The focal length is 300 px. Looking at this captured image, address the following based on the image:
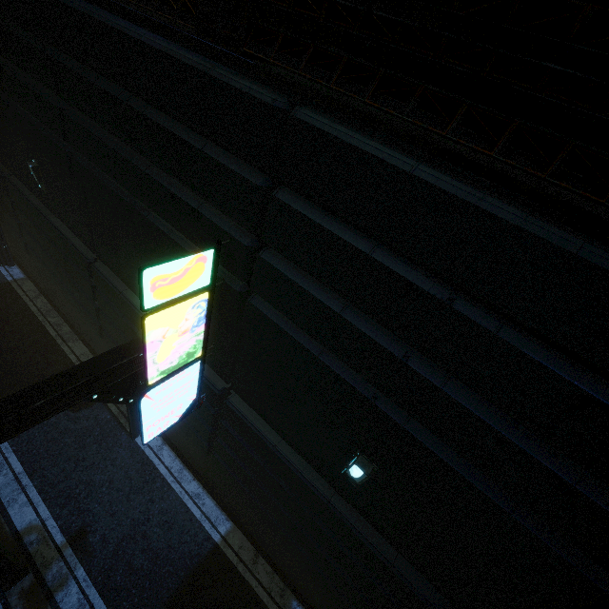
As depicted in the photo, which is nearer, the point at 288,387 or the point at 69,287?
the point at 288,387

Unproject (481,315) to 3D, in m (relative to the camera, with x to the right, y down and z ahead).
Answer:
(1.79, 0.11, 3.07)

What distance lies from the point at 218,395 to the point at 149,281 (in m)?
4.05

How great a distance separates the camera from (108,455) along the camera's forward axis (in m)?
10.7

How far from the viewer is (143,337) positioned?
4.61 m

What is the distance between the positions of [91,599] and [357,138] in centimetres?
1249

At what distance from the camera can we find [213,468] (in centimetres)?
991

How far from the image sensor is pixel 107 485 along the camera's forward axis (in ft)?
32.9

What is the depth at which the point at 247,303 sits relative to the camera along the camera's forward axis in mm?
5203

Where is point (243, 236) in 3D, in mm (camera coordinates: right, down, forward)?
(-956, -1060, 4742)

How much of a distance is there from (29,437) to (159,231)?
9.88 metres

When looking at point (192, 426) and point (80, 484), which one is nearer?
point (192, 426)

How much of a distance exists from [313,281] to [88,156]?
241 inches

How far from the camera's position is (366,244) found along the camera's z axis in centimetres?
354

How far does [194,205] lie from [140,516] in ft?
33.4

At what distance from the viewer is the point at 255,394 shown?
6.59 metres

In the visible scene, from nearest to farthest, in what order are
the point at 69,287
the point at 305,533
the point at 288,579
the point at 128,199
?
the point at 128,199, the point at 305,533, the point at 288,579, the point at 69,287

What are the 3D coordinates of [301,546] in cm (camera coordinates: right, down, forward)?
(-8, 604, 760)

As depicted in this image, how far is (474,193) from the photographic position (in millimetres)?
2729

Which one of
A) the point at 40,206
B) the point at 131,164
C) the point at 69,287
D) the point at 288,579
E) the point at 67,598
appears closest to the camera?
the point at 131,164

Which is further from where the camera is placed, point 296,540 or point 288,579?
point 288,579

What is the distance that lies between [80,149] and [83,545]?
10752 mm

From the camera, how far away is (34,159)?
9.20 metres
